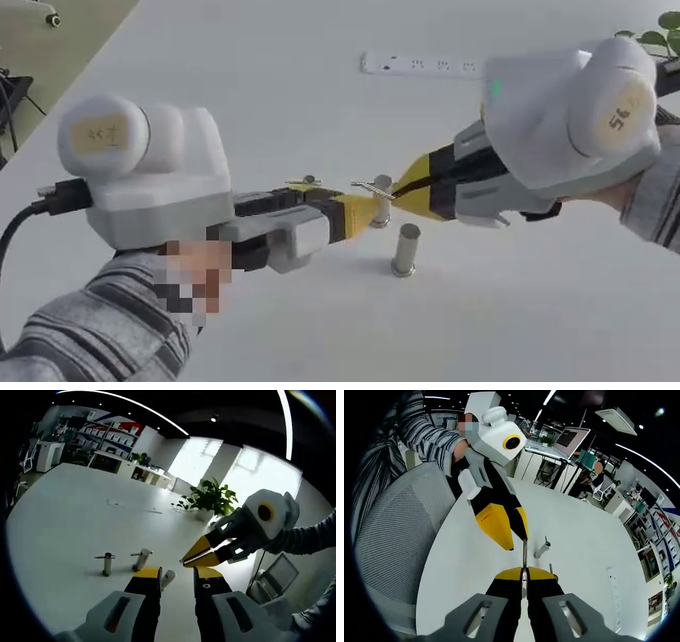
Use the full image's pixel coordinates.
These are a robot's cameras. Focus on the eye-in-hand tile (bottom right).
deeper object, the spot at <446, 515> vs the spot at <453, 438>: The spot at <446, 515>
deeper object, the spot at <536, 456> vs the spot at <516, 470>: The spot at <516, 470>
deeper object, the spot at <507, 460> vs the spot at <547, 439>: The spot at <547, 439>
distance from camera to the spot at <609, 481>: 1.72 metres
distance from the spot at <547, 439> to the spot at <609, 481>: 2.29 metres
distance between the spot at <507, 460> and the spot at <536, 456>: 1.89 metres
